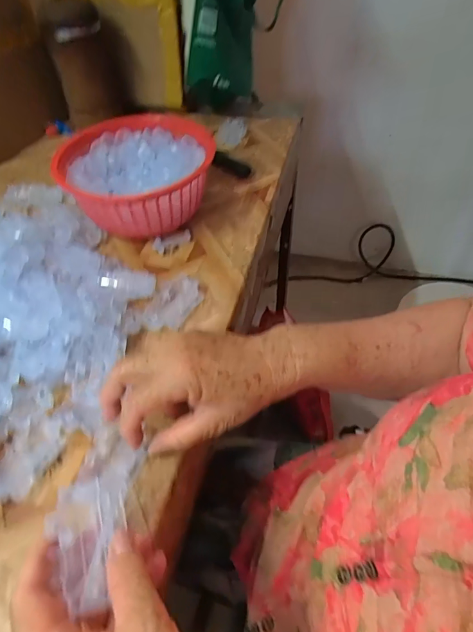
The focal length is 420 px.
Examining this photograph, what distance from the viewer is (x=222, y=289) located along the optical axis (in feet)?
1.48

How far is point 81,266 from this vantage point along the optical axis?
0.45 metres

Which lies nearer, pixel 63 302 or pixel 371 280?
pixel 63 302

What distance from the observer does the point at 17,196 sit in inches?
22.12

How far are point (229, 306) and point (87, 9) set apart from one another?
1.638 feet

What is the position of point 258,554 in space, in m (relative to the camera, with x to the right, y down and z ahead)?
(0.021, 0.223, 0.394)

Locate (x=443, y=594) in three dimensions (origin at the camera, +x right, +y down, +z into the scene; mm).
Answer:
(97, 131, 198)

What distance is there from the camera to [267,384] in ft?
1.02

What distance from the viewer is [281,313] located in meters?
1.12

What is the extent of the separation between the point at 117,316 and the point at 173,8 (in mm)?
566

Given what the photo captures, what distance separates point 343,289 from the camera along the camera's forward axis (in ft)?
5.12

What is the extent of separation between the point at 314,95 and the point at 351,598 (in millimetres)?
1180

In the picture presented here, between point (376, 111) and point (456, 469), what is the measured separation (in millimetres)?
1266

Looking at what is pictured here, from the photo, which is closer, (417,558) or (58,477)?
(417,558)

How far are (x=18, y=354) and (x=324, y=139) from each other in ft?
4.12

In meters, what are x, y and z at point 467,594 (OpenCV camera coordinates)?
(0.108, 0.130, 0.196)

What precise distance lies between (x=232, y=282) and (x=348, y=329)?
0.15 meters

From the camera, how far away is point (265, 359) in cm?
31.4

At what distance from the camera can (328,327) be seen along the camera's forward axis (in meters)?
0.35

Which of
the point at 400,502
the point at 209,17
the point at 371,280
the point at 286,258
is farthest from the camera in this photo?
the point at 371,280

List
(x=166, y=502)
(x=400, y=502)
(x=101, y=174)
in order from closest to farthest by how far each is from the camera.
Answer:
(x=400, y=502), (x=166, y=502), (x=101, y=174)

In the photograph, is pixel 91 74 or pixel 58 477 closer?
pixel 58 477

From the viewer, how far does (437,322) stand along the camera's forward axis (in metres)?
0.36
